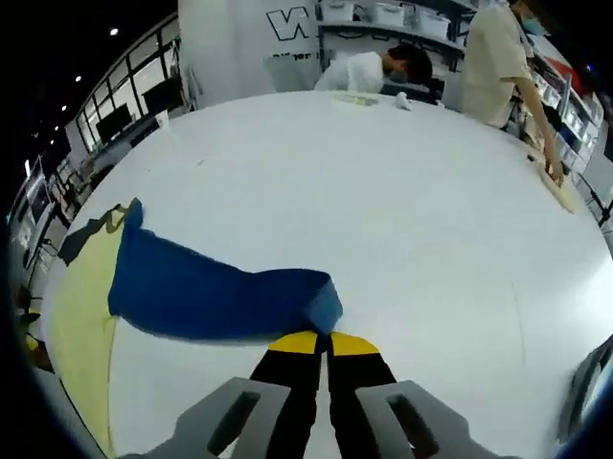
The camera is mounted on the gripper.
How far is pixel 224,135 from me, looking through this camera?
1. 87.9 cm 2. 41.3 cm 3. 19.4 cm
2

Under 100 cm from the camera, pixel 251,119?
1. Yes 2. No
1

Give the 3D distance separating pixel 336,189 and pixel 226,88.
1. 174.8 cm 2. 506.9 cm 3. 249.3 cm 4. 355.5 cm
3

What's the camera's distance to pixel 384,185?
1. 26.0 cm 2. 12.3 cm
1

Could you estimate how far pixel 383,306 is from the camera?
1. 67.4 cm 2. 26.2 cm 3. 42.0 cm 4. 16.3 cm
4

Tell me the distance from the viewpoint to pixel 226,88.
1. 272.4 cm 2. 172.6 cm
2

